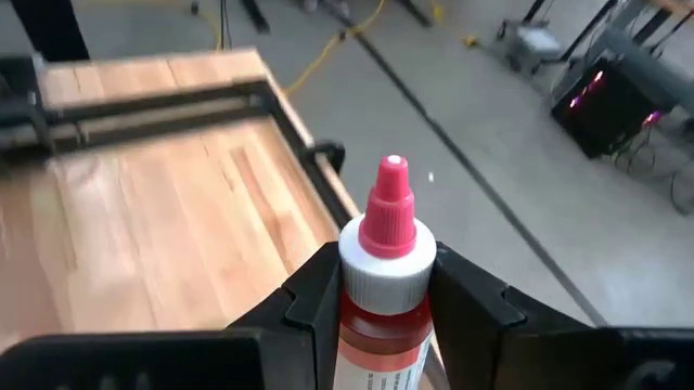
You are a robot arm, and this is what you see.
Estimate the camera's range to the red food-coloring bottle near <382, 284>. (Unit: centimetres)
8.9 centimetres
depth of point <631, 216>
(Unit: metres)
2.044 metres
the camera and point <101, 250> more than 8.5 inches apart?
yes
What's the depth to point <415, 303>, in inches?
3.7 inches
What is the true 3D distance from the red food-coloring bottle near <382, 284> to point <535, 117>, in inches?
104.7 inches
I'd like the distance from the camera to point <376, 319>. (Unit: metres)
0.095 metres
